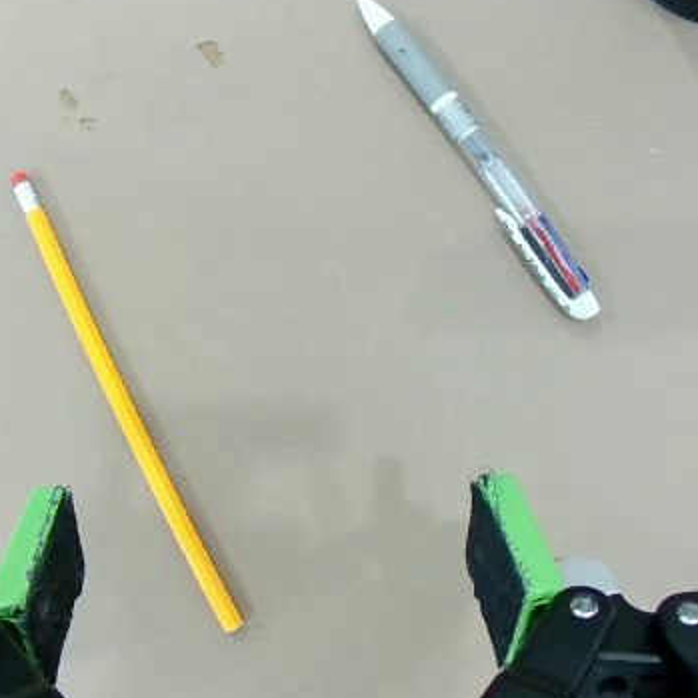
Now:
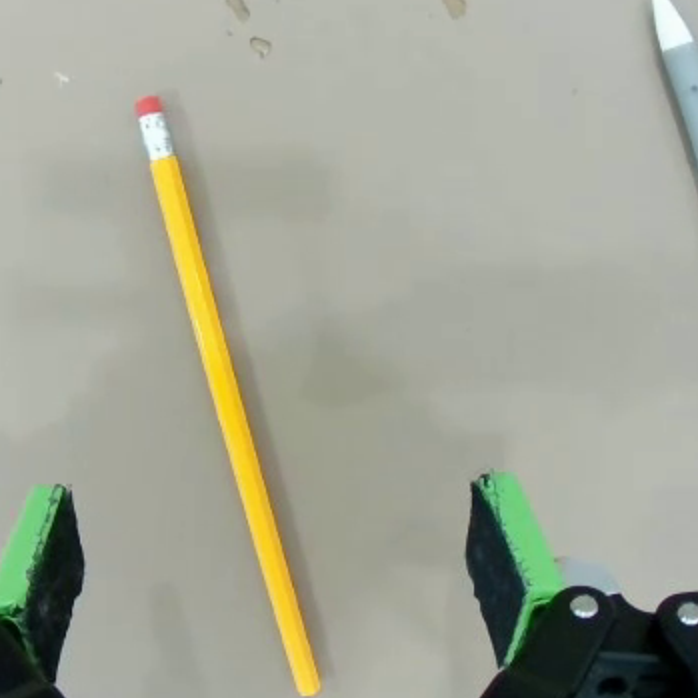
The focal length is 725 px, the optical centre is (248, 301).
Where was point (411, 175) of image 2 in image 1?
[206, 179]
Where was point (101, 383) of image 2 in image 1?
[18, 388]
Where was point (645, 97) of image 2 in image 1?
[371, 73]
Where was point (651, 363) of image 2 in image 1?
[439, 267]
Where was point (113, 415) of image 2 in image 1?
[30, 411]
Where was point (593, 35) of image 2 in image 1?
[319, 44]
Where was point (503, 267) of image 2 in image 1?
[290, 225]
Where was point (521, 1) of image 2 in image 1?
[260, 39]
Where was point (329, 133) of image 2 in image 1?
[143, 167]
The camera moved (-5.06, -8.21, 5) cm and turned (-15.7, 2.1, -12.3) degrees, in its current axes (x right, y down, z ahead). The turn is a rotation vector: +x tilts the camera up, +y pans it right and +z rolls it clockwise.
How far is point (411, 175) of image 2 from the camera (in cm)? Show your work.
Match in image 1: (206, 179)
Lens distortion: small
With the camera's turn undone = (206, 179) rotated by (15.7, -2.1, 12.3) degrees = (226, -50)
Shift in y = -50 - 175 = -225 px
Pixels from centre = -50 - 301 = -351 px
Depth = (focal length * move down - pixels from centre * move ahead) / shift = (725 * (-8.21) - (-351) * 5) / (-225) = (-5952.25 - (-1755)) / (-225) = -4197.25 / (-225) = 18.7 cm
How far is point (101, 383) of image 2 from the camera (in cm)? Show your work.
Match in image 1: (18, 388)
Lens distortion: too large to triangulate
Estimated depth: about 20.6 cm
